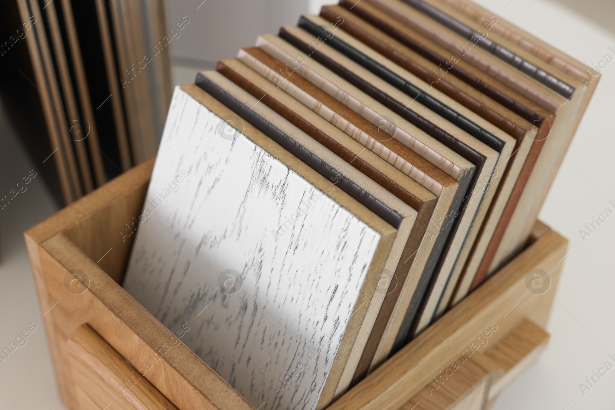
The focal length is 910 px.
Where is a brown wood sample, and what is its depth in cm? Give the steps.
Location: (320, 124)
Opposite edges: (222, 60), (438, 225)
Apparent span = √((438 - 222)² + (225 - 60)²) = 272 px
True span ≈ 10.0 cm
Depth = focal length · true span / apparent span = 910 · 10.0 / 272 = 33.5 cm
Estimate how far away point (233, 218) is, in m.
0.350
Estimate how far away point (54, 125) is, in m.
0.452
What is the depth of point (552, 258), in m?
0.404
